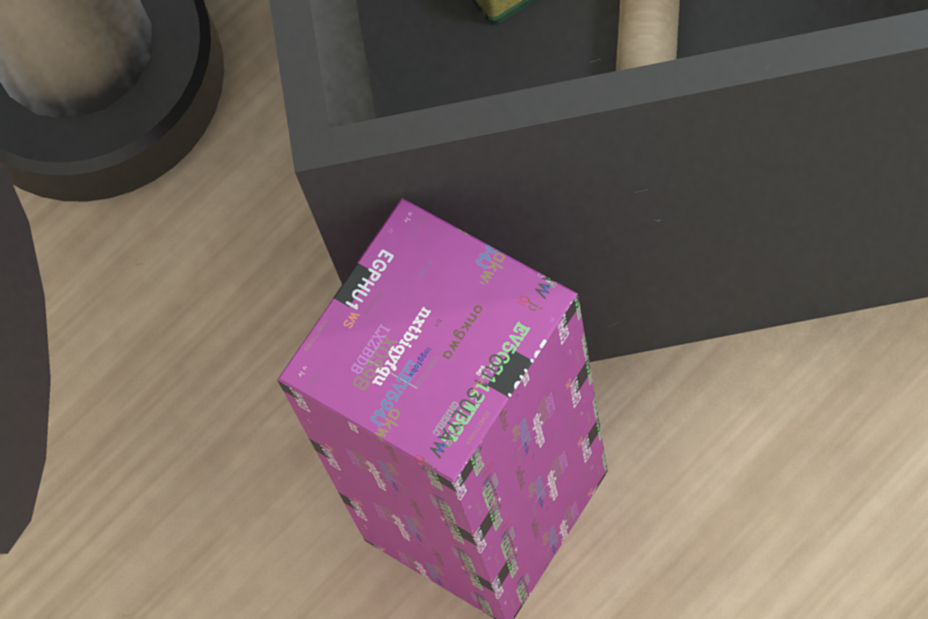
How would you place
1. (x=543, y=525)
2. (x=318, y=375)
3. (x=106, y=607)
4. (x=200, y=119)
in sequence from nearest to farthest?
(x=318, y=375)
(x=543, y=525)
(x=106, y=607)
(x=200, y=119)

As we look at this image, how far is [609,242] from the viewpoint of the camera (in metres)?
0.823

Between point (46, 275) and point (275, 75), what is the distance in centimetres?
13.3

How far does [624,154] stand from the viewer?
0.758 meters

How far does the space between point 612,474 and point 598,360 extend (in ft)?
0.161

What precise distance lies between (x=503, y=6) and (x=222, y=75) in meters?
0.126

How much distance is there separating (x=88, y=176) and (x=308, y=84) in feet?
0.790

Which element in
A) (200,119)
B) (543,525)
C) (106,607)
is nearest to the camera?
(543,525)

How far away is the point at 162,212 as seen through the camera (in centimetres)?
97.8

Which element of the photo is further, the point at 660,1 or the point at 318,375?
the point at 660,1

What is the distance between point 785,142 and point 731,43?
8.37 inches

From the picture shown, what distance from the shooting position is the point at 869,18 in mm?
972

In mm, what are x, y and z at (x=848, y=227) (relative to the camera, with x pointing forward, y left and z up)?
(846, -143, 30)

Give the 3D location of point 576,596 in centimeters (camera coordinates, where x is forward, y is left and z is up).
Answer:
(89.5, -4.4, -11.3)

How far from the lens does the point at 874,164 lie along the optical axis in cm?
79.8

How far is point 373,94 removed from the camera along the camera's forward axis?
985mm

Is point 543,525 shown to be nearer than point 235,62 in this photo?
Yes

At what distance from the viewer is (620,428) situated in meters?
0.919

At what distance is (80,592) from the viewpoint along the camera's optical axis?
918mm

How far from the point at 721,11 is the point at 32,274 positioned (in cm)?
50.7

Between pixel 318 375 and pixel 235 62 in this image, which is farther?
pixel 235 62

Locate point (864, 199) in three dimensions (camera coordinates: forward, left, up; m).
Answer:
(0.825, -0.145, 0.040)

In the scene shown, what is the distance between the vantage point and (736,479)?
0.905 meters
